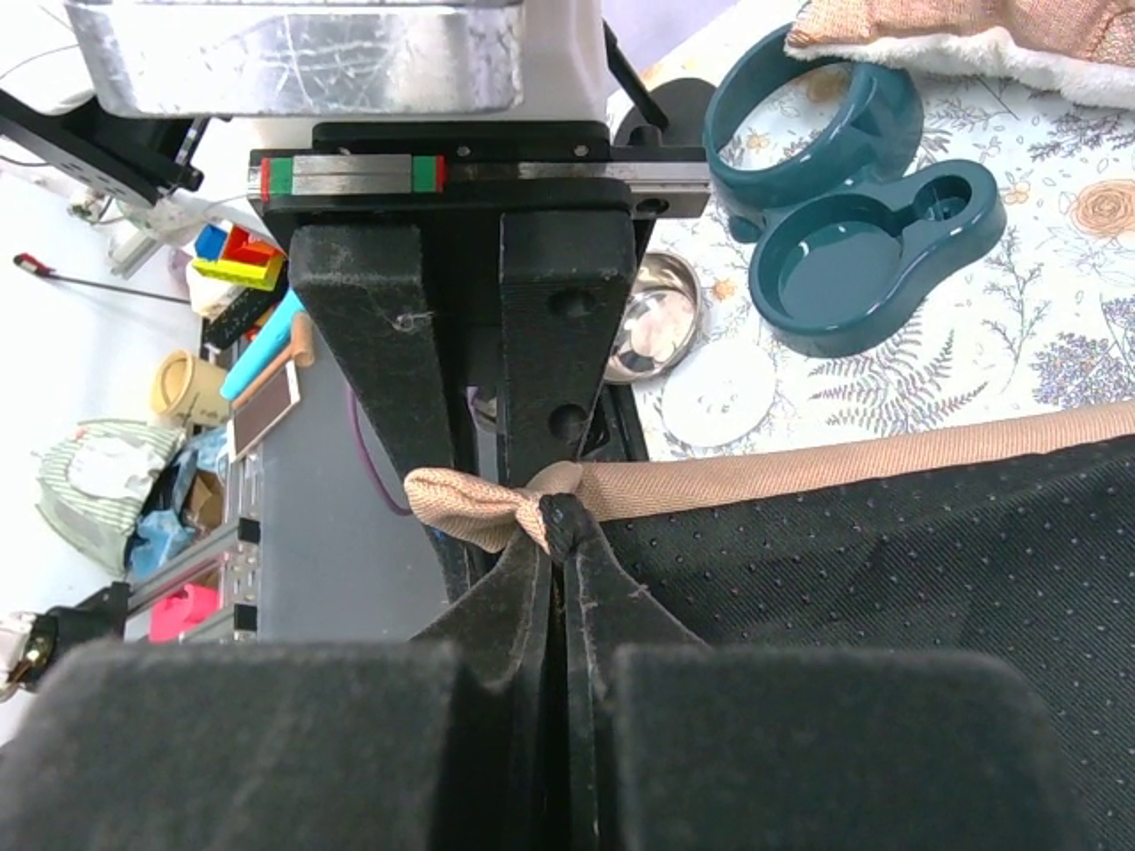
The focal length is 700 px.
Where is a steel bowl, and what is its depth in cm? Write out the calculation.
Pixel: (664, 305)
Edge pixels: (641, 379), (680, 260)
Size in pixels = √((680 - 641)² + (379 - 260)²) = 125 px
Physical size ≈ 10.1 cm
Distance = focal length · physical size / size in pixels = 700 · 10.1 / 125 = 56.6 cm
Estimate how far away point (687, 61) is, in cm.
67.1
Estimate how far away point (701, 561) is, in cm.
15.7
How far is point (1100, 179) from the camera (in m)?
0.424
